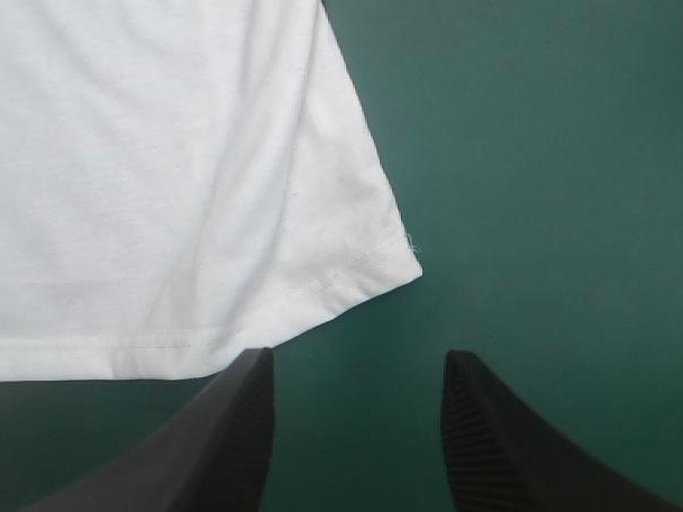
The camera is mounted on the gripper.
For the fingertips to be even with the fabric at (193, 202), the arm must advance 0.154 m.
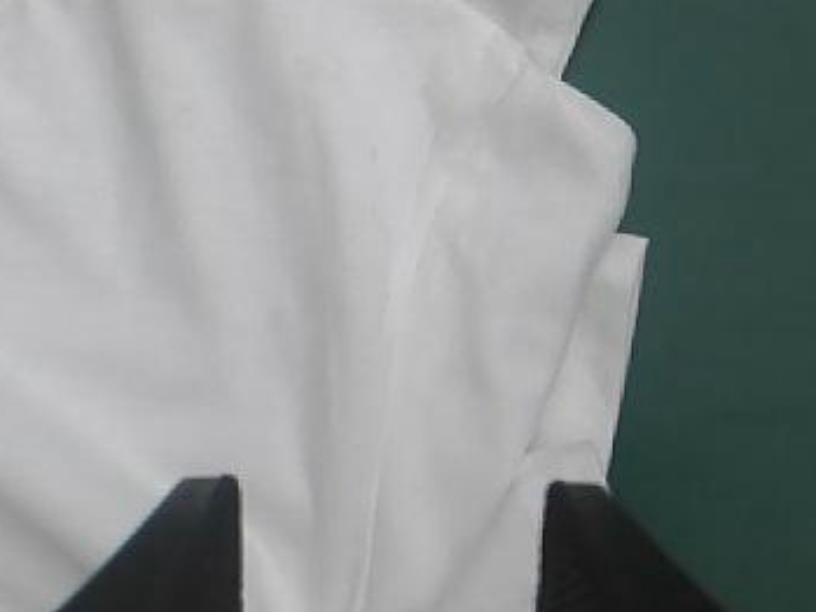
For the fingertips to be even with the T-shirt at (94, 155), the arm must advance 0.231 m.
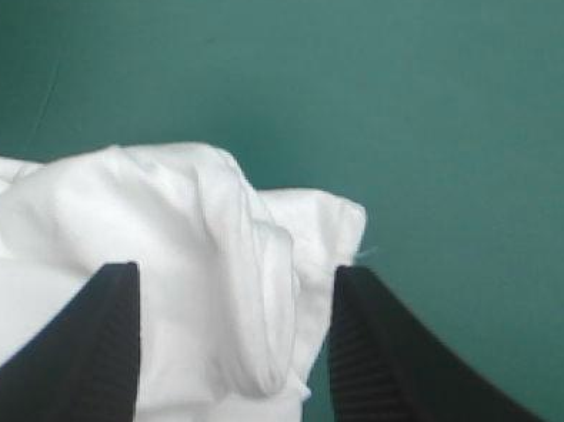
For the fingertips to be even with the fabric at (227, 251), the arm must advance 0.060 m.
